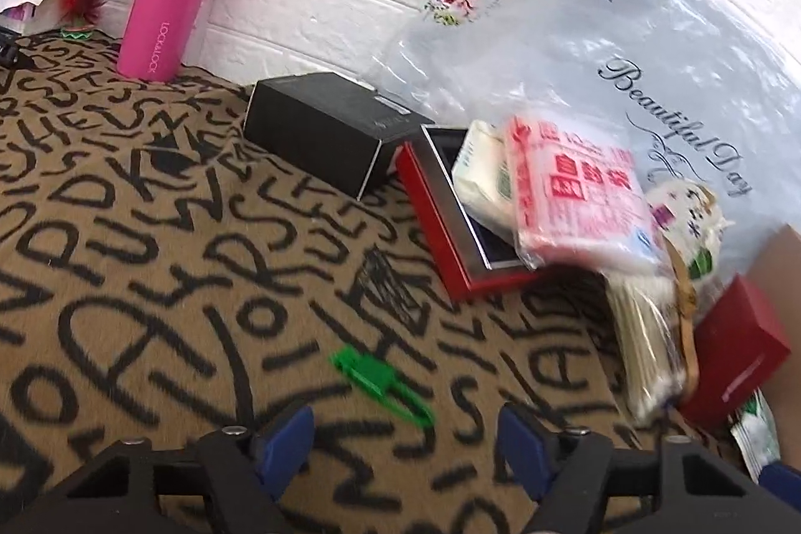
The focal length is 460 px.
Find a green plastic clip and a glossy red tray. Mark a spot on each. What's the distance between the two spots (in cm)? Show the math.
Green plastic clip: at (381, 377), depth ≈ 18.2 cm
Glossy red tray: at (445, 238), depth ≈ 24.3 cm
Gap across the image ≈ 7.0 cm
Depth gap = 24.3 - 18.2 = 6.1 cm
Distance = √(gap across the image² + depth gap²) = √(7.0² + 6.1²) = 9.3 cm
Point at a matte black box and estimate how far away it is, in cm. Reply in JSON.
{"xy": [327, 126], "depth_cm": 26.8}
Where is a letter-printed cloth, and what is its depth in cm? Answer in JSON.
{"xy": [103, 263], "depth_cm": 16.7}
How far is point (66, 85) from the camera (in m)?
0.263
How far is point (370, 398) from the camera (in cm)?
17.8
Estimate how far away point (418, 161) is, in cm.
25.7
